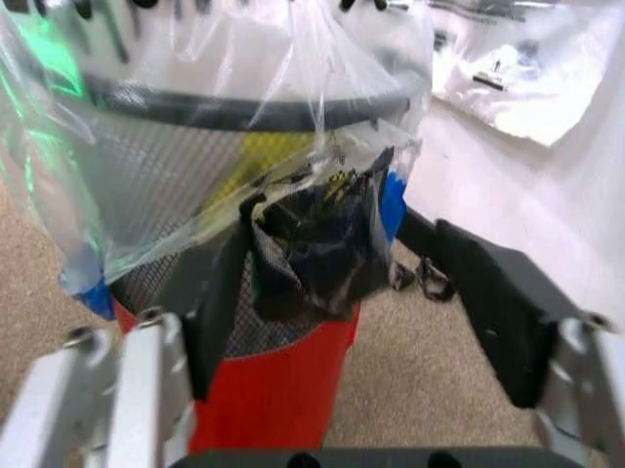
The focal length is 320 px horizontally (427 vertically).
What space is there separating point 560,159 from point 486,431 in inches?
9.50

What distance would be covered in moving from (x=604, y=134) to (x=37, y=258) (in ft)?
2.361

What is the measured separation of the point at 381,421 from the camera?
13.46 inches

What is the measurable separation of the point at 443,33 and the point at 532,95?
0.146 m

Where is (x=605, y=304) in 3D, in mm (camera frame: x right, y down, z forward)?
(328, 57, 348)

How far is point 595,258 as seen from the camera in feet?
1.136

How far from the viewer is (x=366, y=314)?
17.45 inches

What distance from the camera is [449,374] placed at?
15.10 inches

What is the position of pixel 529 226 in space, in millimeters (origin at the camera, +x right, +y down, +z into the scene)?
(274, -9, 392)

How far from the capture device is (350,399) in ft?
1.173

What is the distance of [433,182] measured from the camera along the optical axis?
494 mm

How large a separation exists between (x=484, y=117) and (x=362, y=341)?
0.251m

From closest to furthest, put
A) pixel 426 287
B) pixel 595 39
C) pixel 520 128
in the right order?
pixel 595 39, pixel 520 128, pixel 426 287

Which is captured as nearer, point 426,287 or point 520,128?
point 520,128

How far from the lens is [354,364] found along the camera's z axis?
1.277ft

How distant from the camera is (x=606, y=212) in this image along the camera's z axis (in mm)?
331

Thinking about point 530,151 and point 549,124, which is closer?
point 549,124
